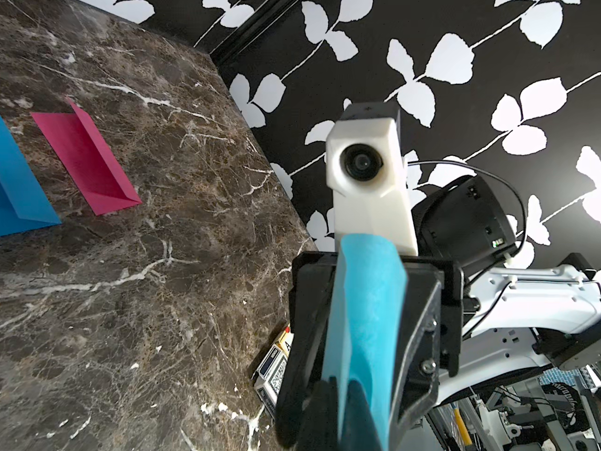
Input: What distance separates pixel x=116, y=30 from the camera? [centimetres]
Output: 53.6 cm.
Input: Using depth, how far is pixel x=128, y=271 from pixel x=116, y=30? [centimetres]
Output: 39.0 cm.
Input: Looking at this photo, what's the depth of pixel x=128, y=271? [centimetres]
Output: 37.3 cm.
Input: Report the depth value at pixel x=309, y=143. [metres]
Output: 0.817 m.
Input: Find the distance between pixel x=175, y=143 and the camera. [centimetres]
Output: 53.0 cm.
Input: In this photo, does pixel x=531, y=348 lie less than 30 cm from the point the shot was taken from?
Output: No.
